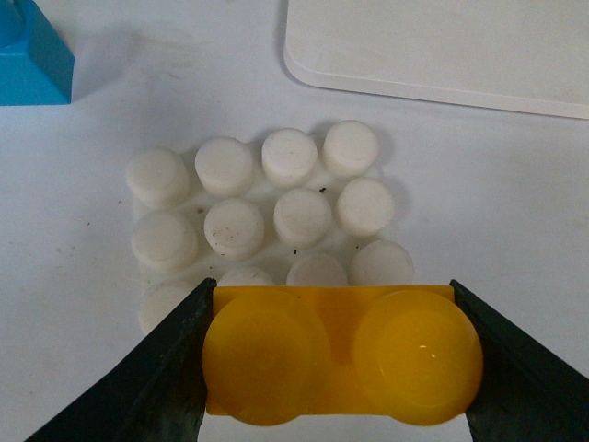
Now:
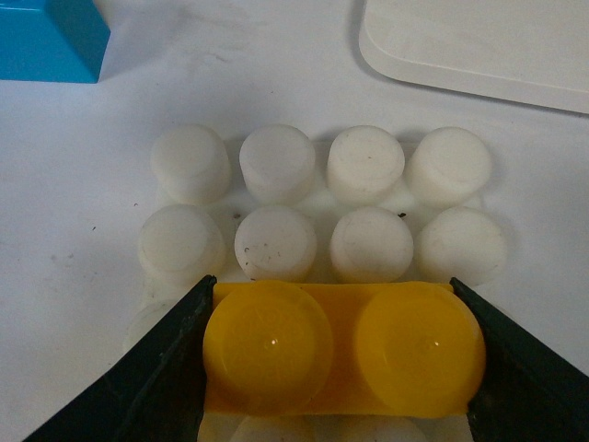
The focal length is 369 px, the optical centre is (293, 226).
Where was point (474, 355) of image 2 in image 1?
on the gripper
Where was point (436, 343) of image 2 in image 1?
moved
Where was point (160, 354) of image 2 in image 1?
on the gripper
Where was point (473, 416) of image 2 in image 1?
on the gripper
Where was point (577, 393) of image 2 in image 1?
on the gripper
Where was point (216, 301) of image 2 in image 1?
on the gripper
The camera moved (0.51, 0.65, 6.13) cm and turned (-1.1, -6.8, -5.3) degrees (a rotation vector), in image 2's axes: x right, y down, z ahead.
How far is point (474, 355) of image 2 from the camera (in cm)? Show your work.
Match in image 1: it moves with the camera, so can't triangulate
Estimated depth ≈ 6.9 cm
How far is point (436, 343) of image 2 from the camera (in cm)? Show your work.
Match in image 1: it moved, so can't triangulate
Estimated depth ≈ 6.9 cm
